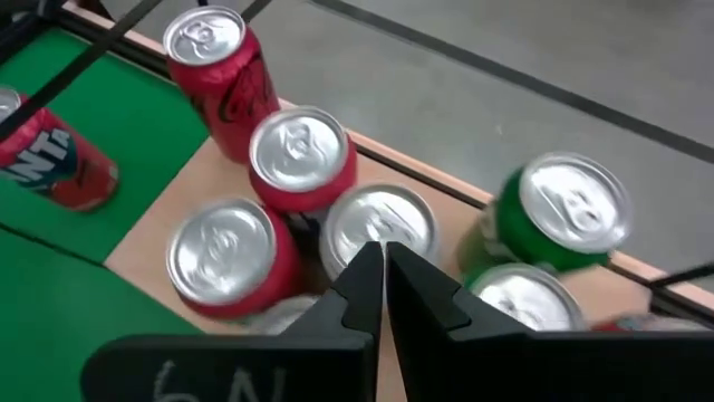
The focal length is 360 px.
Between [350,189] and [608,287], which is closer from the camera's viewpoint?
[350,189]

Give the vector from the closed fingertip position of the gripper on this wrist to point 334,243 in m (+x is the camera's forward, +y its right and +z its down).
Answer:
(0.069, -0.021, 0.003)

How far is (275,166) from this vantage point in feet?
0.637

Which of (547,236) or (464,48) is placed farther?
(464,48)

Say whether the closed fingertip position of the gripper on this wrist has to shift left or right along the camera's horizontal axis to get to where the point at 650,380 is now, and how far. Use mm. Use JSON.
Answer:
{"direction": "right", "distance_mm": 19}

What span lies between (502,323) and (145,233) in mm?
321

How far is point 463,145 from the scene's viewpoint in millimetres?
1362

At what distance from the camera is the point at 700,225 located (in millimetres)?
1206

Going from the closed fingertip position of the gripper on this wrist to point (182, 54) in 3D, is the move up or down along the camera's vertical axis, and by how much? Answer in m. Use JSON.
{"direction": "up", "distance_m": 0.112}

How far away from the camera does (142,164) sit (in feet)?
1.271

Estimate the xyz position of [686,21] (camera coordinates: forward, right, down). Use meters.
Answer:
(1.594, 1.470, -0.787)

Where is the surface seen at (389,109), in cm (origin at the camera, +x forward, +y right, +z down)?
(144.3, 13.7, -35.6)

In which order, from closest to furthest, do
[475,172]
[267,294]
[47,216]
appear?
[267,294]
[47,216]
[475,172]

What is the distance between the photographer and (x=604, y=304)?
276 millimetres

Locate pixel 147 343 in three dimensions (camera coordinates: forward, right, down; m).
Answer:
(0.035, -0.020, 0.014)

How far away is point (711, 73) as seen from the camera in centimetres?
147.3

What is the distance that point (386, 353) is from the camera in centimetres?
26.5

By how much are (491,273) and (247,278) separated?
113mm

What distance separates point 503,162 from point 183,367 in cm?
141.6

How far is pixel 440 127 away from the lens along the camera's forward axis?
1399 mm

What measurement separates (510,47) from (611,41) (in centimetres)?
44.7

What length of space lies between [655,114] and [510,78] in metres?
0.565

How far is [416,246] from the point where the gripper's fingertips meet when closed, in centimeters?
6.7

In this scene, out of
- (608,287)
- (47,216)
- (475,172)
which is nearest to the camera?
(608,287)

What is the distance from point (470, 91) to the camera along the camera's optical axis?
147.2cm

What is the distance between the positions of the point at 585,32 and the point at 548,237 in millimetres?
1853

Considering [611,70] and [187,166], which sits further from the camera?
[611,70]
